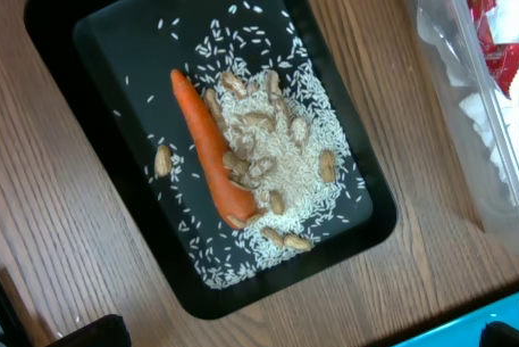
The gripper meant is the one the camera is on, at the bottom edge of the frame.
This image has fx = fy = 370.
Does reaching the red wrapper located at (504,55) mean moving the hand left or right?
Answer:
right
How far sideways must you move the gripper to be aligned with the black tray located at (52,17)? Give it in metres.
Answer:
0.199 m to the left
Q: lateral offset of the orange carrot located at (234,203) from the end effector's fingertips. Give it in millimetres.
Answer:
59 mm to the left
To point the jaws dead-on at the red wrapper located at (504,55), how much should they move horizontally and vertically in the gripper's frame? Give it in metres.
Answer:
0.143 m to the right and 0.054 m up
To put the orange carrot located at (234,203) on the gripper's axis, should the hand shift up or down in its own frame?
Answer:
down
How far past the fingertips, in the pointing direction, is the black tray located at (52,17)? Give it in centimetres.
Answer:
25.1 cm
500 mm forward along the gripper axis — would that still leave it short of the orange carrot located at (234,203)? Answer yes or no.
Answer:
no
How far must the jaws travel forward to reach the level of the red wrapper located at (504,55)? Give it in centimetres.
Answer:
21.3 cm
